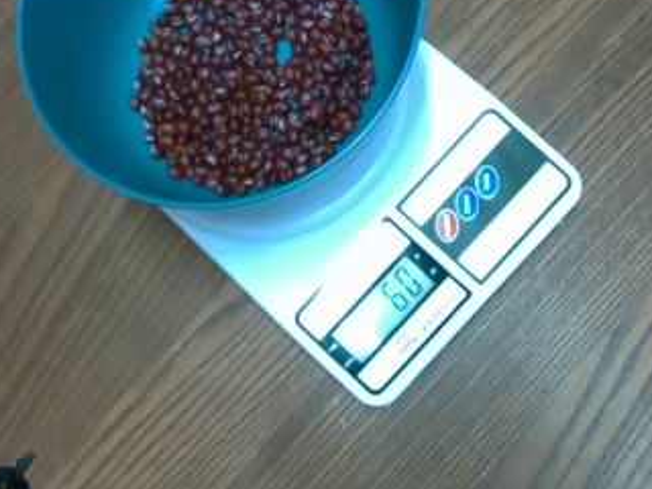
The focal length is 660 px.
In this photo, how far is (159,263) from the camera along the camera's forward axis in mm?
361

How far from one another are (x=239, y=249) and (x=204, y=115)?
2.62 inches

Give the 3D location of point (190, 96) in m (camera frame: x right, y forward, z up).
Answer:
(-0.064, 0.322, 0.070)

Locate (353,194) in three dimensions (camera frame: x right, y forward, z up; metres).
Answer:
(0.014, 0.323, 0.024)

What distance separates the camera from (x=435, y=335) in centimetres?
31.4

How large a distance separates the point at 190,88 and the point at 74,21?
0.187 feet

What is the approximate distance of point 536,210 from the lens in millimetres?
316

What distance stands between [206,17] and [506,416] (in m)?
0.24

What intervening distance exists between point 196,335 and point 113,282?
0.185ft

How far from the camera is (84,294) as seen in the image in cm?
36.5

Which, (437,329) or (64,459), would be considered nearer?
(437,329)

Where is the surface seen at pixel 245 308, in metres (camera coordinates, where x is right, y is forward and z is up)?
(-0.041, 0.347, -0.034)

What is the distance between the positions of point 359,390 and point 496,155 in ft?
0.43

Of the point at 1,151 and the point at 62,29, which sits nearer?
the point at 62,29

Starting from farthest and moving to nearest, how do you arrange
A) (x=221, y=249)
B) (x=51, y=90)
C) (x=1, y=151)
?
(x=1, y=151)
(x=221, y=249)
(x=51, y=90)

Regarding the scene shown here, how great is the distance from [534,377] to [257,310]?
14.4 centimetres

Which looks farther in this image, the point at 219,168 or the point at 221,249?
the point at 221,249

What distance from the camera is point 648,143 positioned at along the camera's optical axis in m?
0.33

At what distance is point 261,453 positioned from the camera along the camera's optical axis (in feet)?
1.09

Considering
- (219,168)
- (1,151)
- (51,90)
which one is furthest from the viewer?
(1,151)

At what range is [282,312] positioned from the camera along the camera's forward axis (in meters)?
0.32

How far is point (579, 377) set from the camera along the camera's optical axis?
312 mm

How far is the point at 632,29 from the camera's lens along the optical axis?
13.37 inches
